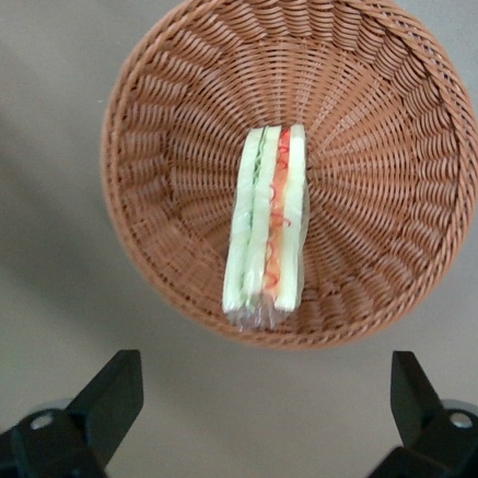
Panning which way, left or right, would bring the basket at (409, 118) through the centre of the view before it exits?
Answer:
right
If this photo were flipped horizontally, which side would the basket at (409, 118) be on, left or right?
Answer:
left
